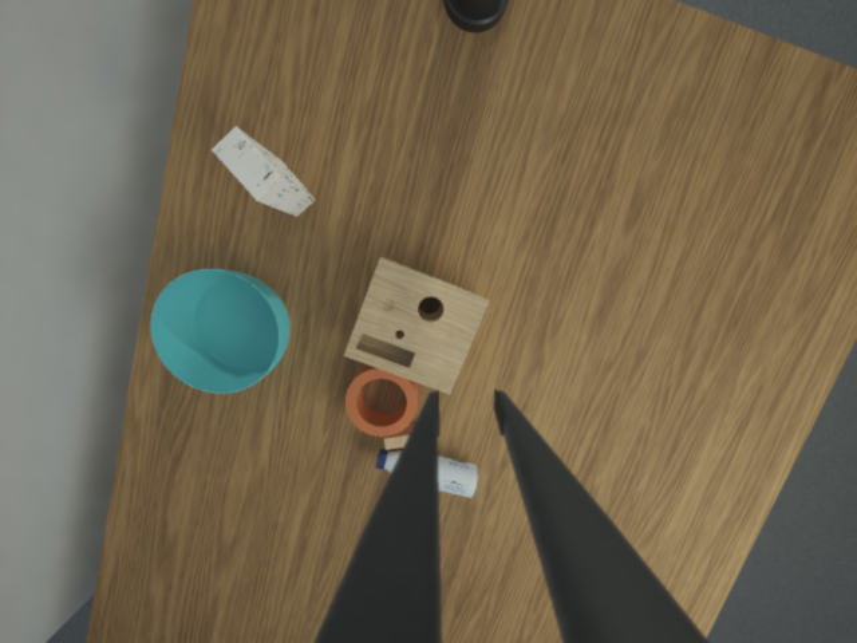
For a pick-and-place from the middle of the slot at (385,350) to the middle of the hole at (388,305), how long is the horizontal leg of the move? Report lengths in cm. 6.3 centimetres
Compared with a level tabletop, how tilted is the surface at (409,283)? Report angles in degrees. 0°
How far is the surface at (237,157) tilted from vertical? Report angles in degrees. 90°
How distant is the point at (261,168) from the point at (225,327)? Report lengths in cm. 27.1 centimetres
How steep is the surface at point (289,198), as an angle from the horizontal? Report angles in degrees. 90°
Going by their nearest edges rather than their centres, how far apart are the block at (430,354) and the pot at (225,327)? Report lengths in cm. 9.0 centimetres
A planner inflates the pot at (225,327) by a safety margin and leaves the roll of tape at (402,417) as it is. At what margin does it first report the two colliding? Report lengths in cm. 10.7 centimetres
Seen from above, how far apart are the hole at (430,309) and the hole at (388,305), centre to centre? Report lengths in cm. 5.7 centimetres
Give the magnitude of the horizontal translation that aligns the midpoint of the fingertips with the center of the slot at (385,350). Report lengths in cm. 9.4 centimetres
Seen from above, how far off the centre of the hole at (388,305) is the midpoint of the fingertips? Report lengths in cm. 5.8 centimetres
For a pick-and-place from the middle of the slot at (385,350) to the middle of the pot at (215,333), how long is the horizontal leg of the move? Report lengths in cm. 23.1 centimetres
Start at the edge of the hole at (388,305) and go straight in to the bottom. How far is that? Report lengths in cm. 0.4 centimetres
